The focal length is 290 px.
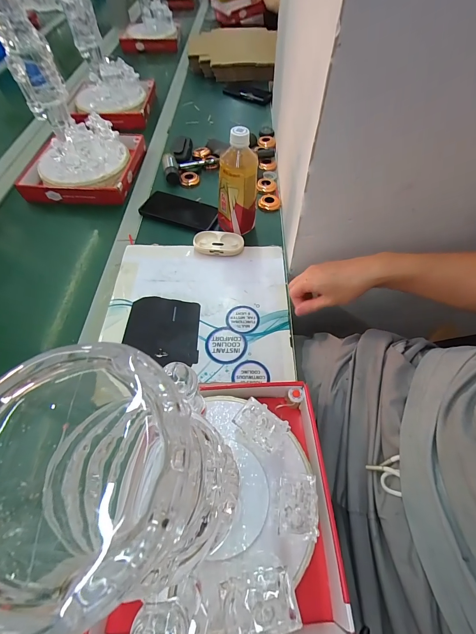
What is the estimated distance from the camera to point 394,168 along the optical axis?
0.383m

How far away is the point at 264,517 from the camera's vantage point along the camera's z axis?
299 millimetres

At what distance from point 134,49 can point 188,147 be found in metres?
0.864

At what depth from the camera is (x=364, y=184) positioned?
401 mm

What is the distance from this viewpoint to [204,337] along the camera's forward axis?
1.535ft

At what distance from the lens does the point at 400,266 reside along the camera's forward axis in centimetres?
36.5

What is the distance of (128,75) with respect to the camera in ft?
2.727

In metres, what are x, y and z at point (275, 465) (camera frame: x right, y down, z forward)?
(0.042, 0.167, 0.328)

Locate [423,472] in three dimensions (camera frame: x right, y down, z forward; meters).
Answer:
(0.179, 0.150, 0.280)

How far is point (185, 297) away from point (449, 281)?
1.259 ft

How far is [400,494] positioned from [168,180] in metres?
0.709

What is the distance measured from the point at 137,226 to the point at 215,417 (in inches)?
17.58

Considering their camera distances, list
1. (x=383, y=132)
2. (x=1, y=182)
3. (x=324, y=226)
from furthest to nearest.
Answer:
(x=1, y=182)
(x=324, y=226)
(x=383, y=132)

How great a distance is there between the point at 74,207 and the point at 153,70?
107.4 centimetres

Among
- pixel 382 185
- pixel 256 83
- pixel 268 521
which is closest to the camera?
pixel 268 521

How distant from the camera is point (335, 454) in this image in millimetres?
363

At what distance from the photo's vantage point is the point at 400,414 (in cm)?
32.2

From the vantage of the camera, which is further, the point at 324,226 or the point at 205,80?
the point at 205,80

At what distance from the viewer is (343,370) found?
15.65 inches

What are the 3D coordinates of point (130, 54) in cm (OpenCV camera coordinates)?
(-45.8, -112.0, 124.0)

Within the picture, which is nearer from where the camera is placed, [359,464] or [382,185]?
[359,464]

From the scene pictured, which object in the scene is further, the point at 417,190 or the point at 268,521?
the point at 417,190

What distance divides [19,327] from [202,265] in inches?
21.51
